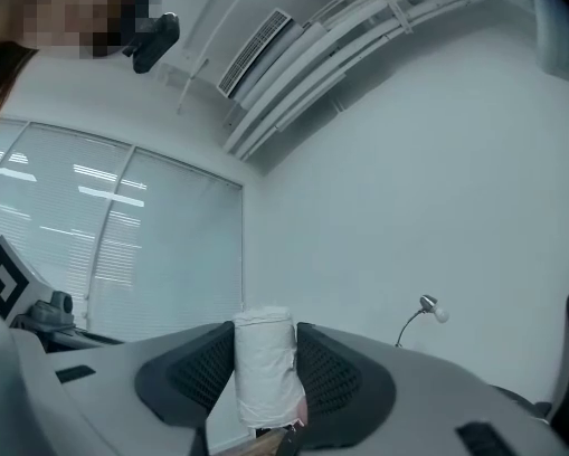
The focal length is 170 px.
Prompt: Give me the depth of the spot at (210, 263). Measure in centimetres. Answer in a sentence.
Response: I'd estimate 120.5 cm.

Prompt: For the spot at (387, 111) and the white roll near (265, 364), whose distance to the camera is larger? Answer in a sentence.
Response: That's the spot at (387, 111).

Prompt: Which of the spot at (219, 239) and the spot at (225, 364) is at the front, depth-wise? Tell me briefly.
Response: Going with the spot at (225, 364).

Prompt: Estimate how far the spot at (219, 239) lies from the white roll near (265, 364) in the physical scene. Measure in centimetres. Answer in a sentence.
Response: That's roughly 136.2 cm.

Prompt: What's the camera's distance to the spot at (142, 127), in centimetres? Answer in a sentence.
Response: The spot at (142, 127) sits about 107.8 cm away.

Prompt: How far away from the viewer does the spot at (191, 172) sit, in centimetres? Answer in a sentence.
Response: That's 135.9 cm.

